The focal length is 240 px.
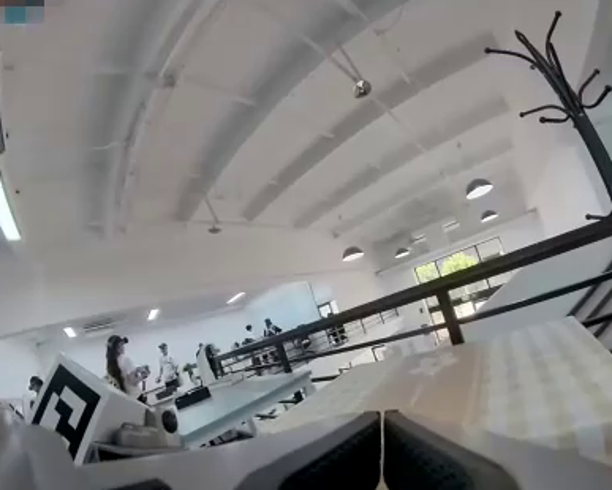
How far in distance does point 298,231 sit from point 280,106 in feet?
12.469

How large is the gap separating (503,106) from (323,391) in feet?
18.262

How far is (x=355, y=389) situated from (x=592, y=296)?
8.056 ft

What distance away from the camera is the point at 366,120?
3.878 meters

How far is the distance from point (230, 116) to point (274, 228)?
3.298 metres

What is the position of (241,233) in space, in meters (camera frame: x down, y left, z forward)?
(-0.289, 1.489, 5.806)

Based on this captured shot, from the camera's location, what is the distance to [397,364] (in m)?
0.831

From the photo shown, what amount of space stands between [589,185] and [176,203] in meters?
6.756

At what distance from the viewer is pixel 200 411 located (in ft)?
3.891

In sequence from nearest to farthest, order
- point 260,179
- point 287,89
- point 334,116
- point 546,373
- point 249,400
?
point 546,373
point 249,400
point 287,89
point 334,116
point 260,179

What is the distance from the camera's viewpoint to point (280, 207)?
5761 mm

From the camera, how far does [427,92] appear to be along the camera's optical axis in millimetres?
3388

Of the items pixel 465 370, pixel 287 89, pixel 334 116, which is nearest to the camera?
pixel 465 370

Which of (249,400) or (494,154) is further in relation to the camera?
(494,154)

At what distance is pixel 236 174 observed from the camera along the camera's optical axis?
14.705ft

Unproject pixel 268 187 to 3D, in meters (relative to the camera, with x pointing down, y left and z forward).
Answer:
(-1.189, 0.795, 5.221)

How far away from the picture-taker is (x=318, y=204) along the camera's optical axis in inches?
238.04

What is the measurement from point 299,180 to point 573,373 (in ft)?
16.809

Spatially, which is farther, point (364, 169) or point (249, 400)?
point (364, 169)

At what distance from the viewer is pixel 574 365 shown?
0.238 m

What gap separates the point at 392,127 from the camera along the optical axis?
412.1cm

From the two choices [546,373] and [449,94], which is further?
[449,94]

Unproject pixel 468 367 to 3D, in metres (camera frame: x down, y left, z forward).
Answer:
(0.337, -0.446, 0.505)
